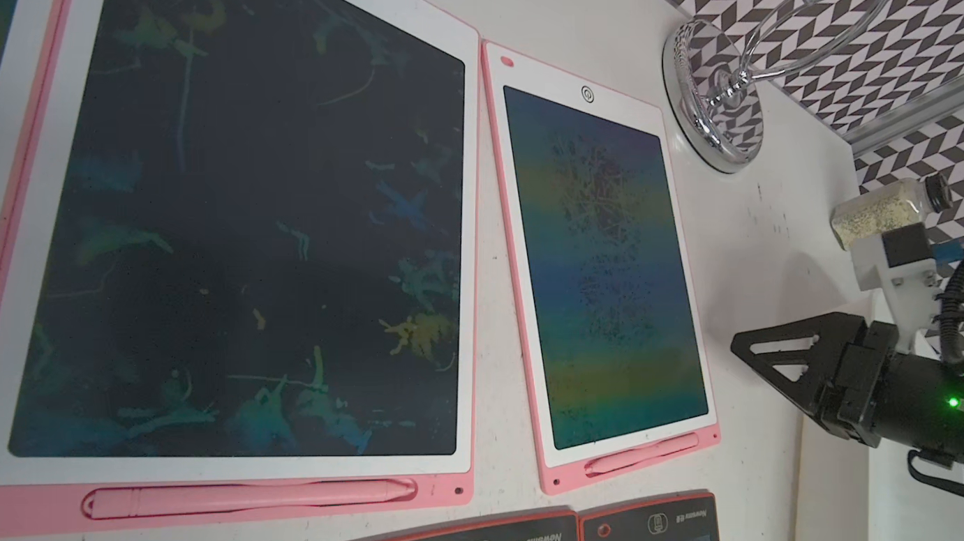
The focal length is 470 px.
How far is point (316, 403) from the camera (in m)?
0.222
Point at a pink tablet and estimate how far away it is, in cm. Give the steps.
Location: (601, 275)
Edges: (576, 76), (631, 470)
Apparent size = √((631 − 576)² + (470 − 76)²) = 398 px
True size ≈ 29.0 cm
Distance = focal length × true size / apparent size = 470 × 29.0 / 398 = 34.2 cm
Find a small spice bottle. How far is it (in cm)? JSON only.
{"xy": [894, 205], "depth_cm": 58.0}
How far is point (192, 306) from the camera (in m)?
0.201
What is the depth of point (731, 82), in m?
0.488
